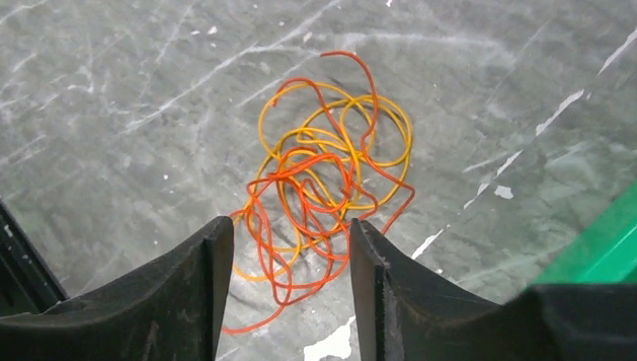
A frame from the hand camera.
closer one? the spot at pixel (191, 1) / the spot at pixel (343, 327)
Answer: The spot at pixel (343, 327)
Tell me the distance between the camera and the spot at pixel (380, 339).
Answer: 9.2 centimeters
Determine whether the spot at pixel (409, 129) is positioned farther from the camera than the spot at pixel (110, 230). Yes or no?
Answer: No
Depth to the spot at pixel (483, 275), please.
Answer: 23.3 centimeters
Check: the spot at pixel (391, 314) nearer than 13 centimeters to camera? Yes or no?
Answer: Yes
